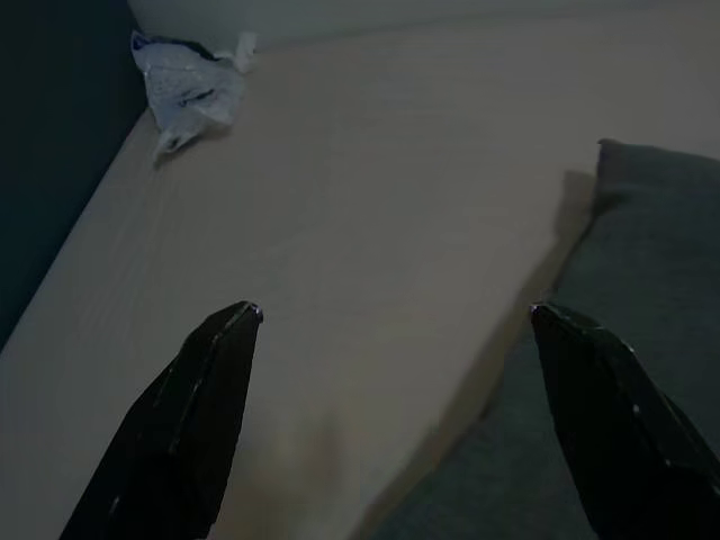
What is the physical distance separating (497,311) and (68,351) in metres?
0.443

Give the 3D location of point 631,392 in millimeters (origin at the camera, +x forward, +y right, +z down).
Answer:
(73, 43, 20)

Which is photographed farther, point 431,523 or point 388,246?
point 388,246

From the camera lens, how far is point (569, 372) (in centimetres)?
9.1

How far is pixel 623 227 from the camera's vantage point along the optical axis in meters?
0.332

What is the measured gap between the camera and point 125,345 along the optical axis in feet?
1.549

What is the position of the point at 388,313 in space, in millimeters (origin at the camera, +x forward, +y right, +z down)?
(431, 24, 42)

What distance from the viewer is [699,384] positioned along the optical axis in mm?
238

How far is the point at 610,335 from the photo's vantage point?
3.34 inches

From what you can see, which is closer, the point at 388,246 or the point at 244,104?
the point at 388,246

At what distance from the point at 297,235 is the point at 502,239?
0.224 metres

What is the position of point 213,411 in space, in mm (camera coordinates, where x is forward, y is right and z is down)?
(79, -26, 25)

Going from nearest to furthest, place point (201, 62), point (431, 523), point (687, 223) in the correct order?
1. point (431, 523)
2. point (687, 223)
3. point (201, 62)

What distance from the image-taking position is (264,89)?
0.729 meters

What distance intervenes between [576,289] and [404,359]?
0.154 metres

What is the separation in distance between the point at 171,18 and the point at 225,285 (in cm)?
54.4

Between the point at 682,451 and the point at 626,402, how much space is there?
0.010m

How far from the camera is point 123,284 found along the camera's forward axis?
0.530 metres

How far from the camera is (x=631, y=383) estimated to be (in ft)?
0.244

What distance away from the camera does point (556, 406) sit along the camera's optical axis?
97mm

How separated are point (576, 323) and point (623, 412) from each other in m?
0.023

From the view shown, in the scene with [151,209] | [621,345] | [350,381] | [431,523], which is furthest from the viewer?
[151,209]
